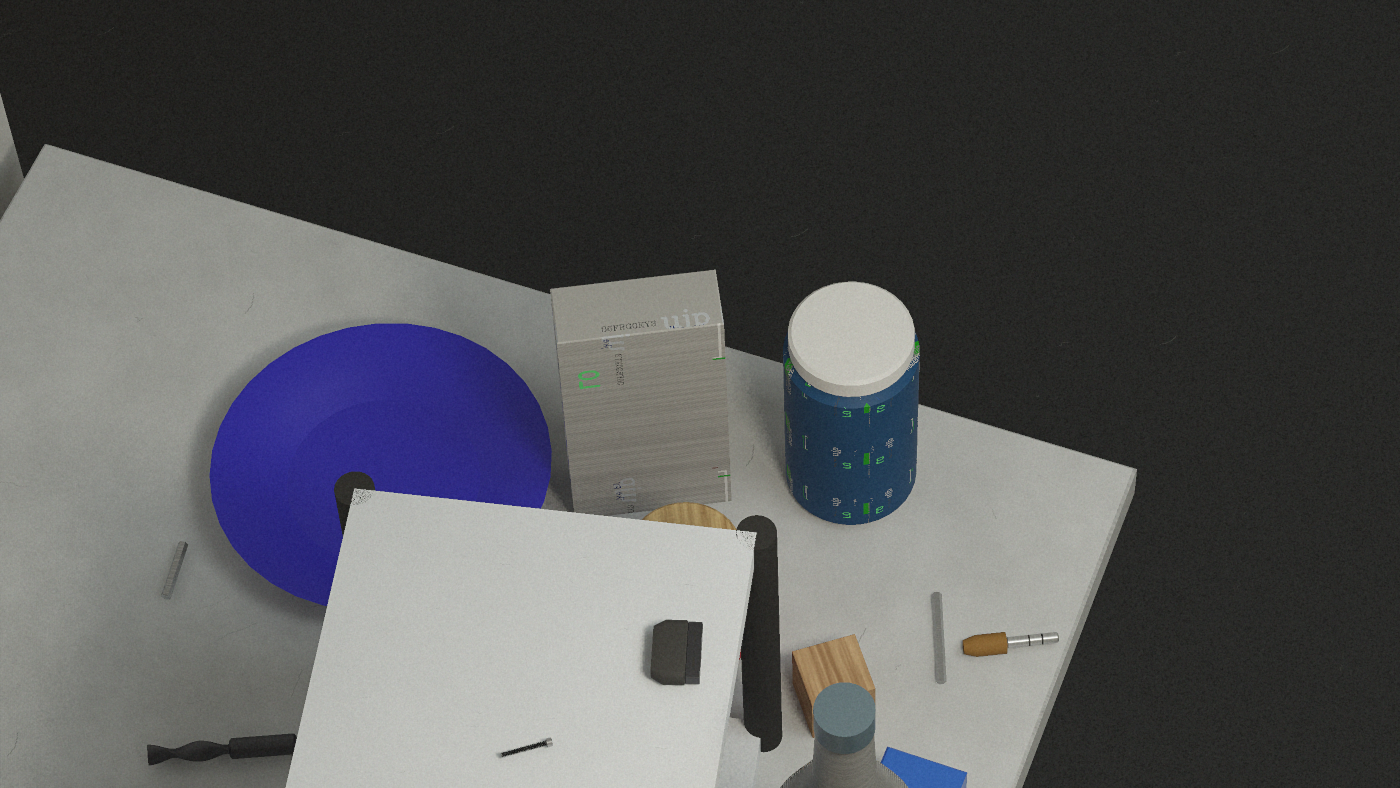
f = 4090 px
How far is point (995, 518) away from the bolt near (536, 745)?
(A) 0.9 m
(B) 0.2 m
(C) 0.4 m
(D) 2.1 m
C
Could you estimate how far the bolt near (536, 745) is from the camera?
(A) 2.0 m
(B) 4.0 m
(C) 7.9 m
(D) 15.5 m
A
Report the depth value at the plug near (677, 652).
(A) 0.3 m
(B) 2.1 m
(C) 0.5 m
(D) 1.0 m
B
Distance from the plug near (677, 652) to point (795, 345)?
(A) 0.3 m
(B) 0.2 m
A
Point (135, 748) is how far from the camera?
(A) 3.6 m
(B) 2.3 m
B
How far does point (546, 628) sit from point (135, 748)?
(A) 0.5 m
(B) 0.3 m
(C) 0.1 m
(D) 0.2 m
B
